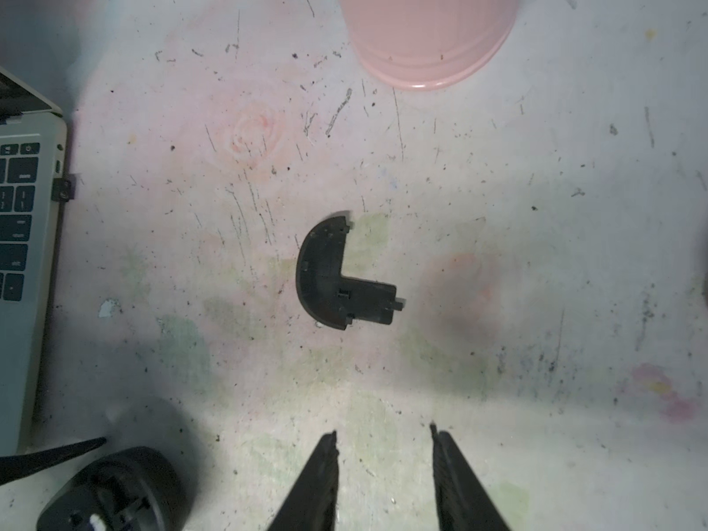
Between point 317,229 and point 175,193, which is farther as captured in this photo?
point 175,193

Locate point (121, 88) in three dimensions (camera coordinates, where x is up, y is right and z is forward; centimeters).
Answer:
(11.4, -15.9, 22.5)

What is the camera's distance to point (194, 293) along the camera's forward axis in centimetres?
19.1

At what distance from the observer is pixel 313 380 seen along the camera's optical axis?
0.540 feet

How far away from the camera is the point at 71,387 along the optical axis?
0.692 feet

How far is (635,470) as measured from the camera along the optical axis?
0.118m

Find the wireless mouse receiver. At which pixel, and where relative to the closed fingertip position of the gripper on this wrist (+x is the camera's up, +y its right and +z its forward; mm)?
(64, 188), offset (102, -204, 128)

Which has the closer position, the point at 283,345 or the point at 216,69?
the point at 283,345

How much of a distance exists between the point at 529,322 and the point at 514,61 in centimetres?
12.4

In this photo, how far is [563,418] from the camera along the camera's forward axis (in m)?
0.128

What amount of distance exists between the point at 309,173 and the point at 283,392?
117mm

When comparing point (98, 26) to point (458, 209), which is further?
point (98, 26)

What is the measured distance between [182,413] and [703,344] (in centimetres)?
26.8

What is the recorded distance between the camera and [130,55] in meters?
0.225

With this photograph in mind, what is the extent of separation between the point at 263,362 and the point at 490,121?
173mm

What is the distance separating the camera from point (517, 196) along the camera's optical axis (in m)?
0.143

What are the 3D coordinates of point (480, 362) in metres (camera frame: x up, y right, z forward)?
(-0.045, 0.063, 0.141)

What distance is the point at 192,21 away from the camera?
0.213 m
